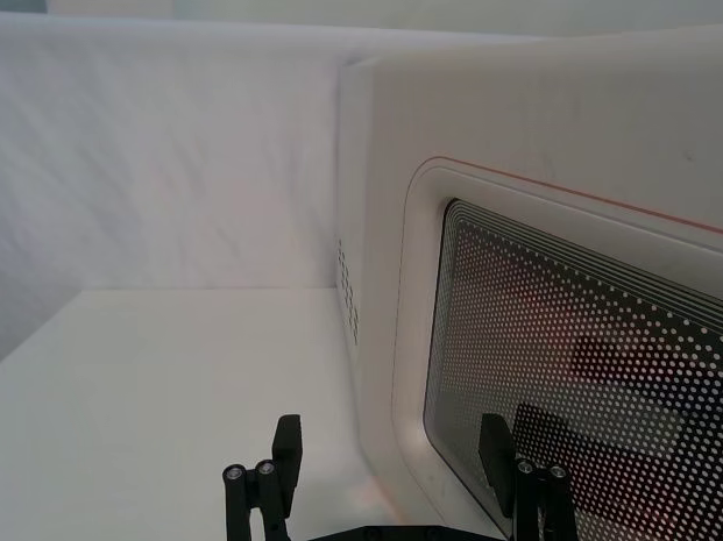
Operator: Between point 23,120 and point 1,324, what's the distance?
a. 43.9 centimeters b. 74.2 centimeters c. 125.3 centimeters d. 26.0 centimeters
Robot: d. 26.0 centimeters
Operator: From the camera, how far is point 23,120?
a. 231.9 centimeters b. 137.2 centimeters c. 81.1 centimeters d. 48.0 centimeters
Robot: d. 48.0 centimeters
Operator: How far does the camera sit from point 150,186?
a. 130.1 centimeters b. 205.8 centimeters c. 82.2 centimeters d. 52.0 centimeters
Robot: d. 52.0 centimeters
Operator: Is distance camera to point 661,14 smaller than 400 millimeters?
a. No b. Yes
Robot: a. No
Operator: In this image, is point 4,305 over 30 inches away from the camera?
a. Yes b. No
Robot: b. No
